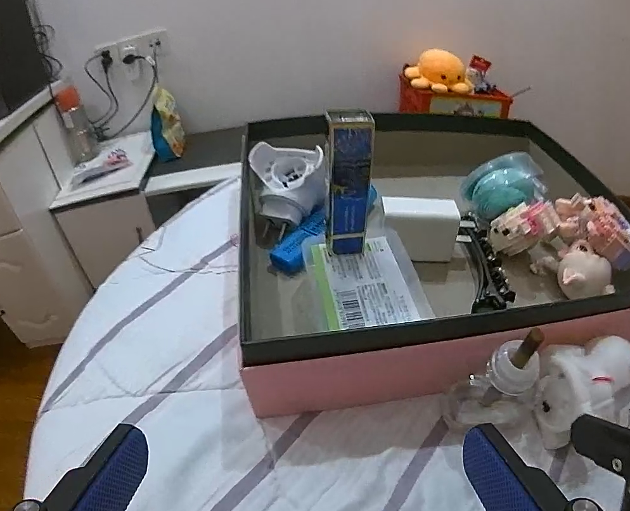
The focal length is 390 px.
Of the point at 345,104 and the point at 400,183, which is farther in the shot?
the point at 345,104

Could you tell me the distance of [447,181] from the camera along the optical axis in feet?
1.114

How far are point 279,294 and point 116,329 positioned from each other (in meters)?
0.107

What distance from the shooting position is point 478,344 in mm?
160

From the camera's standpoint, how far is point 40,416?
17.7 cm

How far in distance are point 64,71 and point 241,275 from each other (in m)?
1.316

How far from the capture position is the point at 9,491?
26.89 inches

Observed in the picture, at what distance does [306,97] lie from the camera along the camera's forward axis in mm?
1233

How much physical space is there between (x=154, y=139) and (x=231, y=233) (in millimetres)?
922

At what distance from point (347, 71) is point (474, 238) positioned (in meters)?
1.107

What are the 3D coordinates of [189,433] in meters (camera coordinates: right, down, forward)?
(-0.062, 0.086, 0.170)

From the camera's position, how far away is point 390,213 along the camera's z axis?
233 mm

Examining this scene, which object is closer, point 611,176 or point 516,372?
point 516,372

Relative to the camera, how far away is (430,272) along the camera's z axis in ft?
0.812

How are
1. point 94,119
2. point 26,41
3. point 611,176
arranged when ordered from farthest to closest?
1. point 611,176
2. point 94,119
3. point 26,41

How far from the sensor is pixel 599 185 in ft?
0.825

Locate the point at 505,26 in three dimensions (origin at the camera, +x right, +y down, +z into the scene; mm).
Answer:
(667, -842, 1095)

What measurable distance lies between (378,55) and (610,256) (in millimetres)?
1165

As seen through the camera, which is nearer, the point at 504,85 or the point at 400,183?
the point at 400,183

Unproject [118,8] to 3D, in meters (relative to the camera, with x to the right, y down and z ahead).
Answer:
(-0.583, -0.798, 0.923)

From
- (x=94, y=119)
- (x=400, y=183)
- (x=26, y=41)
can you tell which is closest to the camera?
(x=400, y=183)

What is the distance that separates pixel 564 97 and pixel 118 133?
1697 millimetres

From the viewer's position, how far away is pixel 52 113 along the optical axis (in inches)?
37.05
